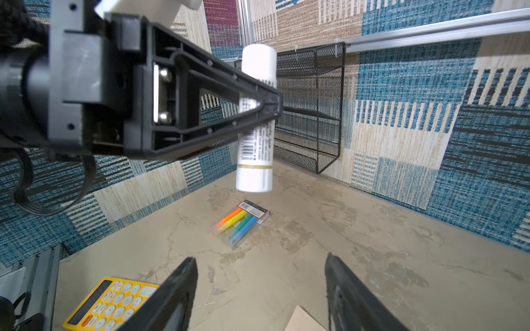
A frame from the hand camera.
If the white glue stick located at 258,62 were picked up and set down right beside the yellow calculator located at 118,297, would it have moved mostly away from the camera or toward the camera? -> away from the camera
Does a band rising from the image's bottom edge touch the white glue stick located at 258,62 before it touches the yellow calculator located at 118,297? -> no
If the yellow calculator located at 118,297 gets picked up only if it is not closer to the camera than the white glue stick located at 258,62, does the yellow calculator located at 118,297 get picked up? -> yes
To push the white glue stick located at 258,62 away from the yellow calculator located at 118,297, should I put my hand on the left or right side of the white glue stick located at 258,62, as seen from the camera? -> left
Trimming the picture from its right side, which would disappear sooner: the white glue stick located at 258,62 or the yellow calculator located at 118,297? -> the white glue stick
